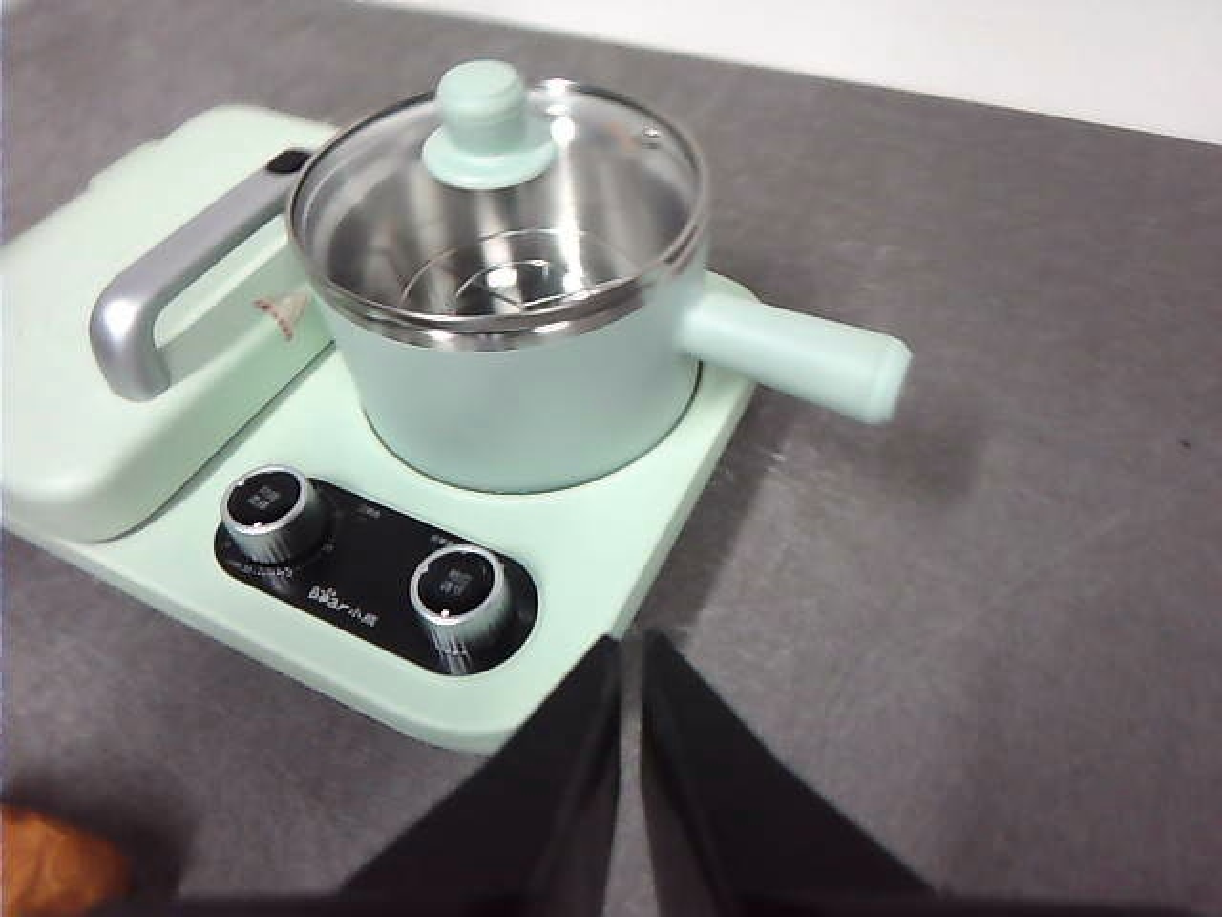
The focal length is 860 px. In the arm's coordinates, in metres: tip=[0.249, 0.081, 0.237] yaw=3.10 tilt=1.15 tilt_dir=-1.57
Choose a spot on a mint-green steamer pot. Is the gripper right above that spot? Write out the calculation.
Mint-green steamer pot: at (514, 381)
Going straight down, the gripper lands: below the image
Gap right in the image ≈ -0.047 m
Gap up in the image ≈ 0.160 m
Image right, in the arm's axes = (cos(yaw), sin(yaw)) = (cos(3.10), sin(3.10)) = (-0.999, 0.042)
Image up, in the arm's axes = (-sin(yaw), cos(yaw)) = (-0.042, -0.999)
Move = gap right × image right + gap up × image up = -0.047 × (-0.999, 0.042) + 0.160 × (-0.042, -0.999) = (0.040, -0.162) m
New position = tip + move = (0.249, 0.081) + (0.040, -0.162) = (0.289, -0.081) m
Length of the move = √(0.040² + (-0.162)²) = 0.167 m
Lined up (within 0.02 m)? 0.167 ≥ 0.02, so no
